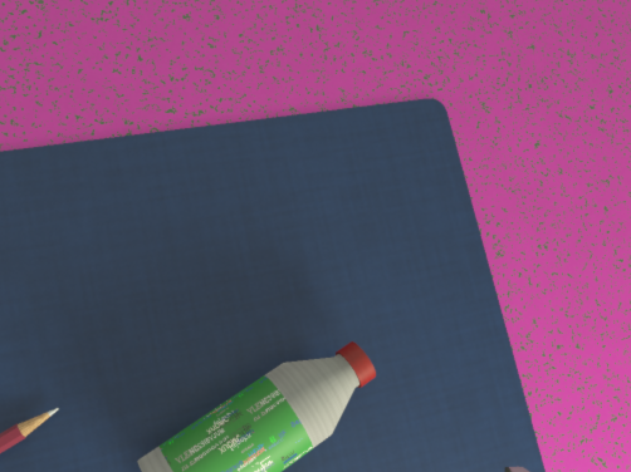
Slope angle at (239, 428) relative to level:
23 deg
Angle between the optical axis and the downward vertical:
18 deg
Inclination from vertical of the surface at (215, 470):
88 deg
